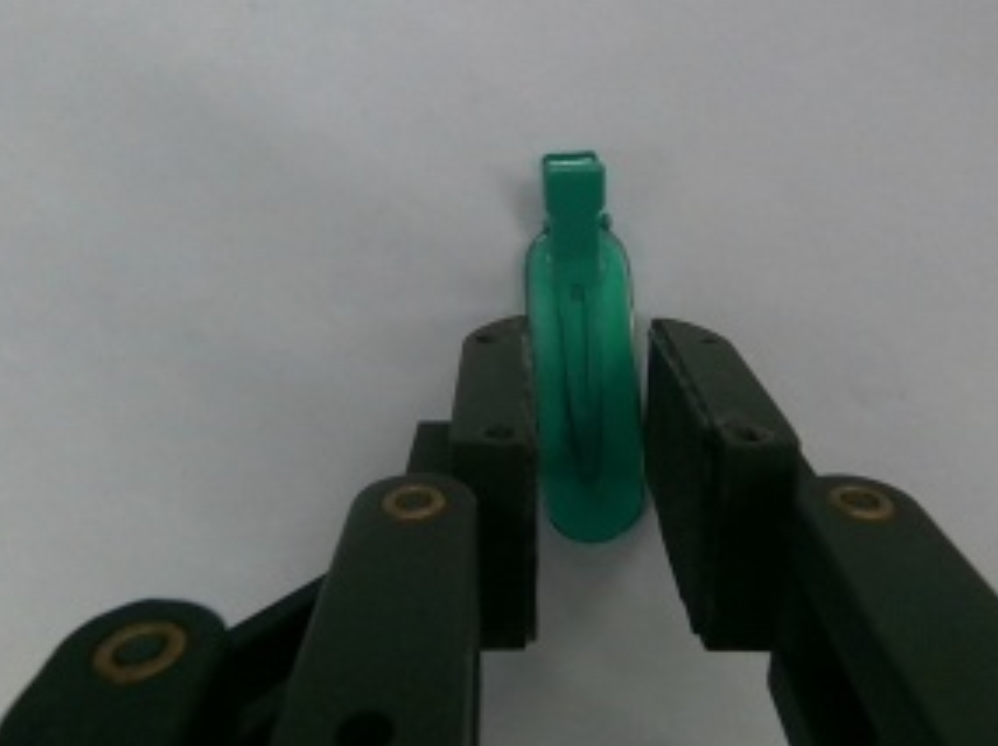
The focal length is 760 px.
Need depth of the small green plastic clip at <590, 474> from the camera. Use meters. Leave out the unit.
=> 0.092
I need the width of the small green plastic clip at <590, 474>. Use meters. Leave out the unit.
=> 0.012
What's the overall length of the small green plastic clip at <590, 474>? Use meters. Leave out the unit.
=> 0.047
